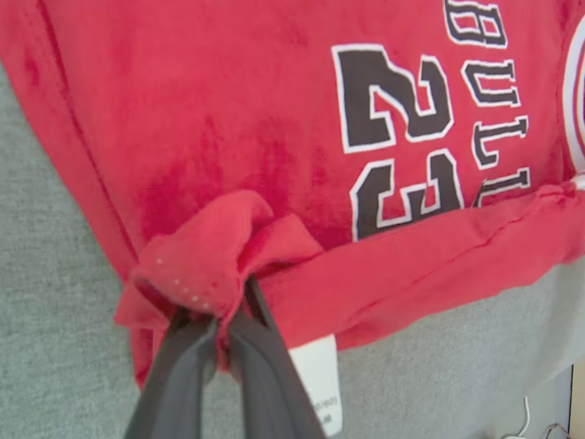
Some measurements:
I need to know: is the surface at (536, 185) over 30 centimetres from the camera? no
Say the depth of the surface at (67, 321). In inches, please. 4 inches
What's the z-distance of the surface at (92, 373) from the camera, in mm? 105 millimetres
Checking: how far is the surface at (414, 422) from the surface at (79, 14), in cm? 24 centimetres
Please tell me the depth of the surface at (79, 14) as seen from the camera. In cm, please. 9 centimetres
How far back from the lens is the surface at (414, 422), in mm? 217 millimetres
